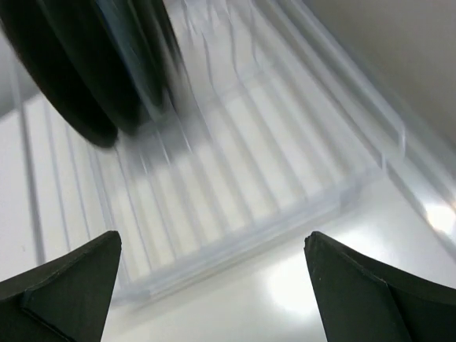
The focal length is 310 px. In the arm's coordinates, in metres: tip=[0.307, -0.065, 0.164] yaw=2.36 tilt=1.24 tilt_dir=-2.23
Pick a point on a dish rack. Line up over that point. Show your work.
Dish rack: at (275, 157)
Going straight down, the gripper lands at: (274, 274)
Error right in the image ≈ 0.011 m
Error up in the image ≈ 0.128 m
Image right, in the arm's axes = (cos(yaw), sin(yaw)) = (cos(2.36), sin(2.36)) = (-0.710, 0.704)
Image up, in the arm's axes = (-sin(yaw), cos(yaw)) = (-0.704, -0.710)
Move = error right × image right + error up × image up = 0.011 × (-0.710, 0.704) + 0.128 × (-0.704, -0.710) = (-0.098, -0.083) m
Target = tip + move = (0.307, -0.065) + (-0.098, -0.083) = (0.209, -0.148) m
Length of the move = √((-0.098)² + (-0.083)²) = 0.128 m
Already lined up (within 0.02 m)? 0.128 ≥ 0.02, so no
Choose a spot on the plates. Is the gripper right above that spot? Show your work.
Plates: at (80, 68)
Going straight down, the gripper lands at: (274, 274)
Error right in the image ≈ -0.139 m
Error up in the image ≈ 0.174 m
Image right, in the arm's axes = (cos(yaw), sin(yaw)) = (cos(2.36), sin(2.36)) = (-0.710, 0.704)
Image up, in the arm's axes = (-sin(yaw), cos(yaw)) = (-0.704, -0.710)
Move = error right × image right + error up × image up = -0.139 × (-0.710, 0.704) + 0.174 × (-0.704, -0.710) = (-0.024, -0.221) m
Target = tip + move = (0.307, -0.065) + (-0.024, -0.221) = (0.283, -0.286) m
Length of the move = √((-0.024)² + (-0.221)²) = 0.222 m
Lined up (within 0.02 m)? 0.222 ≥ 0.02, so no
